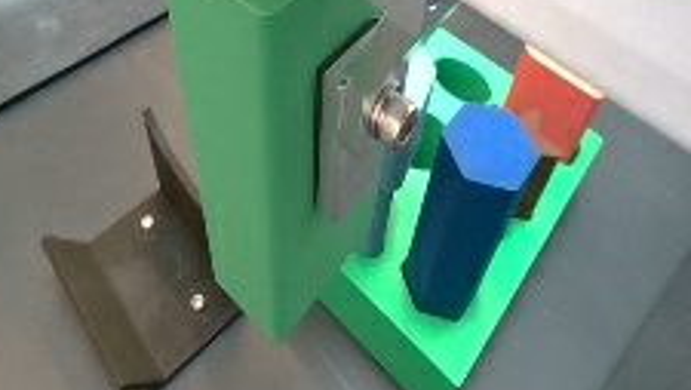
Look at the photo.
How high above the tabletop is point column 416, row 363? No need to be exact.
4 centimeters
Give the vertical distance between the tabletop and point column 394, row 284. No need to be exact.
5 centimeters
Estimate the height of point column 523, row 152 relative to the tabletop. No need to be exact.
15 centimeters
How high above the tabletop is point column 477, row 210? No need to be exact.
13 centimeters
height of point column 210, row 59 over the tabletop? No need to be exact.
26 centimeters
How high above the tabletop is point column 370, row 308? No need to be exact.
4 centimeters
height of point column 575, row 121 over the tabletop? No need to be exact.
8 centimeters
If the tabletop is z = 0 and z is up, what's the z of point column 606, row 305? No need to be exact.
0 centimeters
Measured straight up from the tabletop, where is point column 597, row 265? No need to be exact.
0 centimeters
